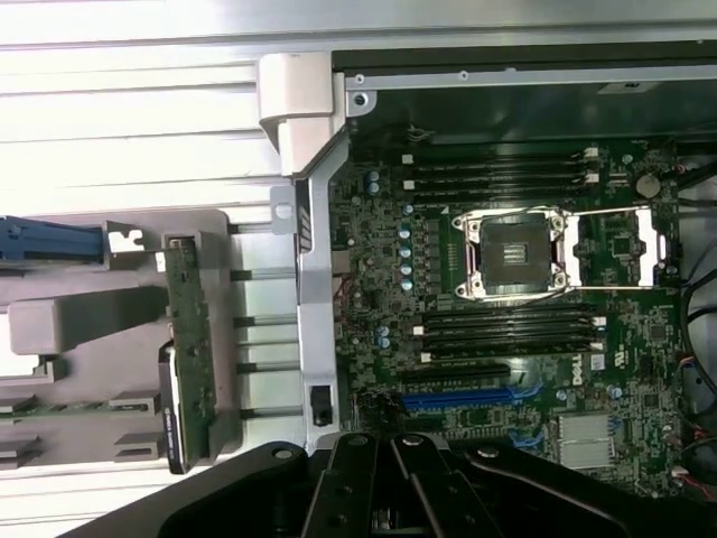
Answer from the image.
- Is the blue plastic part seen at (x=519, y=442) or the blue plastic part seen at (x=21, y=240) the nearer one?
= blue plastic part seen at (x=21, y=240)
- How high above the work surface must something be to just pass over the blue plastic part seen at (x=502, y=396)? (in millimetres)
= 29
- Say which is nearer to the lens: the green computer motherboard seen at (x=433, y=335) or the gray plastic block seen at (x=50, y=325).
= gray plastic block
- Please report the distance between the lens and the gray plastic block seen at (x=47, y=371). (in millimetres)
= 356
